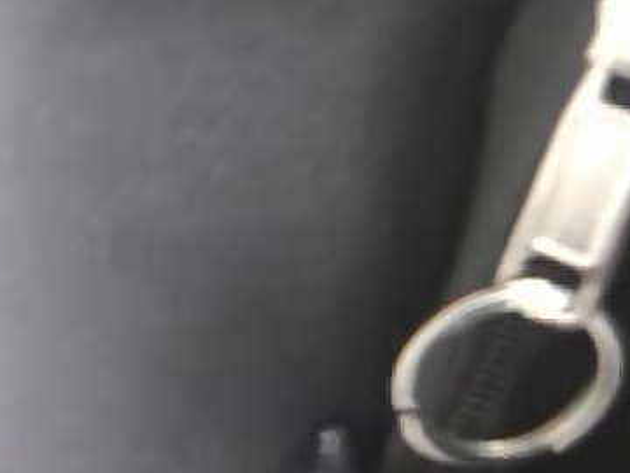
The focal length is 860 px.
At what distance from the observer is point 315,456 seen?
0.106 metres

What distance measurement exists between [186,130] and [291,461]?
1.71 inches

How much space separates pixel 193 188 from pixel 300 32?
24mm

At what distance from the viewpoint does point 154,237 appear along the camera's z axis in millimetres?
115

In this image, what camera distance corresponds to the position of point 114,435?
0.395ft

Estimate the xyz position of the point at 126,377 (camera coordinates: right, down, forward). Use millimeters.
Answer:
(-25, 19, 119)

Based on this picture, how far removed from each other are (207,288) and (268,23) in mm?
35

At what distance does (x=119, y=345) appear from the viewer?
0.118 meters

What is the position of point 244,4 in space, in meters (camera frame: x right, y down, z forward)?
(-0.008, -0.028, 0.107)

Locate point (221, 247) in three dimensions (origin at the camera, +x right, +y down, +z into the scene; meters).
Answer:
(-0.012, 0.002, 0.113)

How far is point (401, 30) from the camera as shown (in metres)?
0.103

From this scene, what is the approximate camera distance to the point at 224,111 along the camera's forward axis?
11.0cm

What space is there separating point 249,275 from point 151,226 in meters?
0.014

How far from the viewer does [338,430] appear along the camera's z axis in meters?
0.113

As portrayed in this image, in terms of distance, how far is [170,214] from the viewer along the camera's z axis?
0.372ft

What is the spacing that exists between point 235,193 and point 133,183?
1.4 centimetres

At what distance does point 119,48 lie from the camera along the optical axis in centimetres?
11.2
